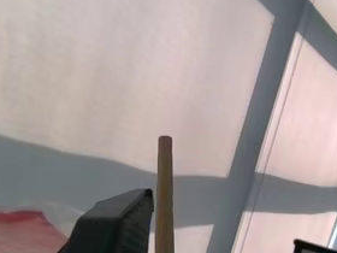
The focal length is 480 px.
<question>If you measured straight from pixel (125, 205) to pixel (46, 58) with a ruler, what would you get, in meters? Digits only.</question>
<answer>1.079</answer>
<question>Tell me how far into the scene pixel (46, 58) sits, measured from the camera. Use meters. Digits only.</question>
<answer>1.119</answer>
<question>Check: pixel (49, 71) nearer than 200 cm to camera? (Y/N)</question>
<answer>Y</answer>
